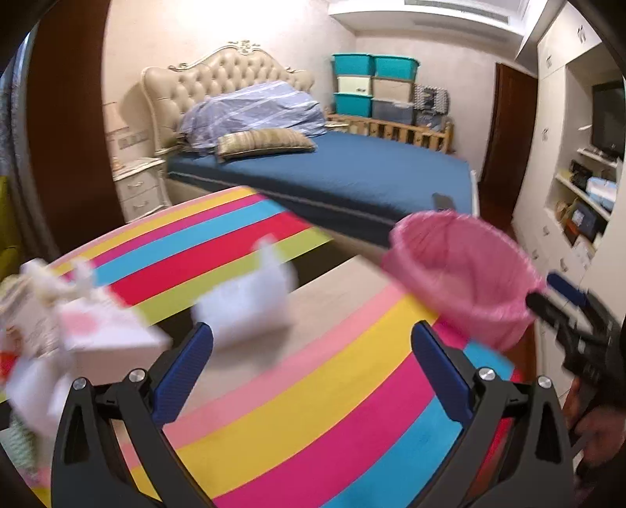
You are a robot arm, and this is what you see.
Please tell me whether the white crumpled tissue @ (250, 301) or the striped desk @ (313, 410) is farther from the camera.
The white crumpled tissue.
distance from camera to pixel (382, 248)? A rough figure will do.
0.83 m.
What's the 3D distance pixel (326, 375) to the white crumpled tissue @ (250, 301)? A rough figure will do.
0.09 m.
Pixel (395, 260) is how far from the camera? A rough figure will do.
0.28 m.
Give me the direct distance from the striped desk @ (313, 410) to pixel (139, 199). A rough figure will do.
1.63 m.
